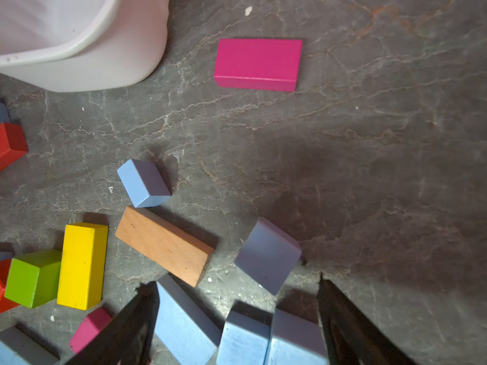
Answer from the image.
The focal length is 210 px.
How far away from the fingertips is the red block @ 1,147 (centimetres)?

About 25.6 centimetres

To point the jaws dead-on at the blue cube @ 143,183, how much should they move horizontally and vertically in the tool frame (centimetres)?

Left by 6.5 centimetres; up by 2.2 centimetres

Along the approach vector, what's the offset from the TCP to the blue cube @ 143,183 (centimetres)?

About 6.3 centimetres

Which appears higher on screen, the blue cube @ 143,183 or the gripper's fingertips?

The blue cube @ 143,183

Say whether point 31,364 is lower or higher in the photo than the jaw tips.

Lower

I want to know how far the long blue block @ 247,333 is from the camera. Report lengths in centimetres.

About 13.4 centimetres

